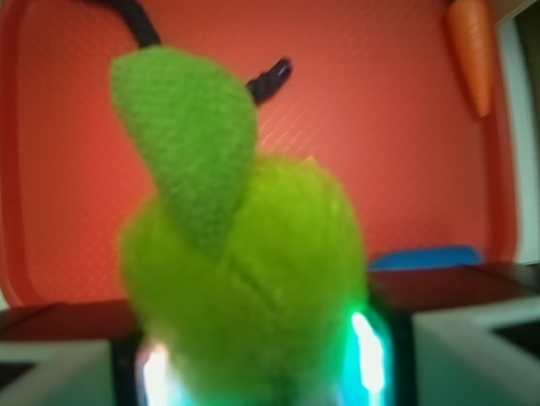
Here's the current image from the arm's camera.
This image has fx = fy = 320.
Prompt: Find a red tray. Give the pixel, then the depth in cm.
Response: (x=376, y=163), 25.6 centimeters

